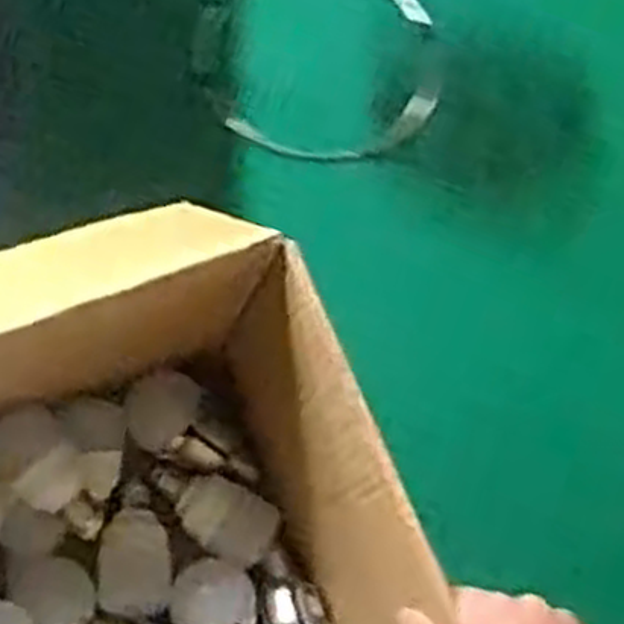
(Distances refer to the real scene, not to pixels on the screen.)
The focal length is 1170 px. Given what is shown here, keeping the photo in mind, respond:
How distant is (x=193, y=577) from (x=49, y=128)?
141.9cm

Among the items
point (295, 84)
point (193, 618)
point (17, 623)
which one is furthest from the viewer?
point (295, 84)

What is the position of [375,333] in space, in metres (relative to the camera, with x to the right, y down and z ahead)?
(0.109, 0.037, 2.032)

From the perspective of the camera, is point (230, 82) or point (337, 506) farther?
point (230, 82)

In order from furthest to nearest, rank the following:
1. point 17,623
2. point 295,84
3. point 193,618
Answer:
point 295,84 → point 193,618 → point 17,623

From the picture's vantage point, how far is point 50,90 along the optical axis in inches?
80.64

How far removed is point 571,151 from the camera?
2106 millimetres

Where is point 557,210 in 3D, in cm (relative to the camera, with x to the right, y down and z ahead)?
(43.0, -17.9, 208.7)

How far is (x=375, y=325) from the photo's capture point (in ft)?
6.662

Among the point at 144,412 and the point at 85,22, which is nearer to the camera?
the point at 144,412

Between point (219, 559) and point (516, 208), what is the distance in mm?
1333

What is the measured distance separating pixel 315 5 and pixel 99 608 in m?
1.350

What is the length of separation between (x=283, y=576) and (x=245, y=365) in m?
0.153

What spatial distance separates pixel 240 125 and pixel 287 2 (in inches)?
8.84

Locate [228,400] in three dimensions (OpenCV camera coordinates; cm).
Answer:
(-6.2, 6.5, 86.8)

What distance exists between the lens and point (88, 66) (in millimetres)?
2048

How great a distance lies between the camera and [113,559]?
82.4cm

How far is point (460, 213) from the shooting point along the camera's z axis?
80.09 inches

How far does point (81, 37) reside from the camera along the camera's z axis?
79.92 inches

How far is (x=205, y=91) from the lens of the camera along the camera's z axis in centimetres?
206.5

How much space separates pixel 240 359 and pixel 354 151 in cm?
116.0

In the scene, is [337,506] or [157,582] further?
[157,582]

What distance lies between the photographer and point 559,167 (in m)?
2.094
